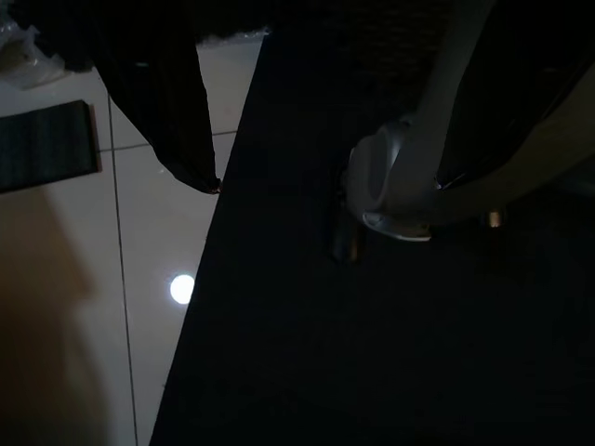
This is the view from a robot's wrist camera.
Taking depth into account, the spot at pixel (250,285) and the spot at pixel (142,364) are 22.8 centimetres apart.
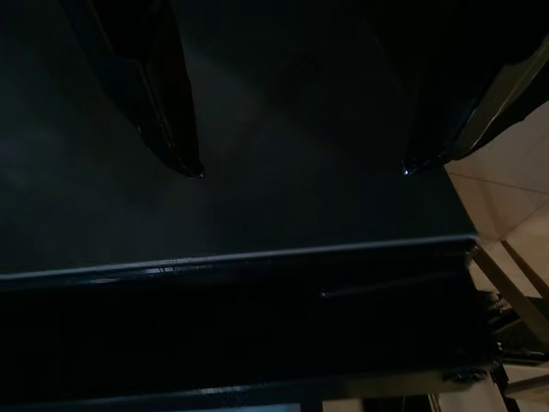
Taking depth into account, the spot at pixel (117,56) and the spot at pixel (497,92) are 7.9 centimetres apart.
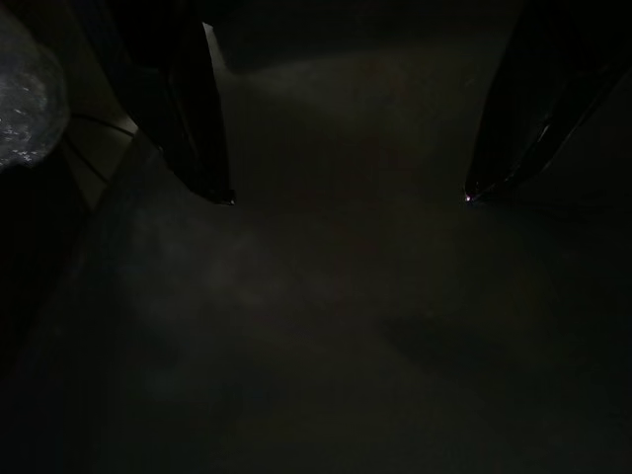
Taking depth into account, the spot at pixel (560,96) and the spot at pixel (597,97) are 0.6 centimetres apart.
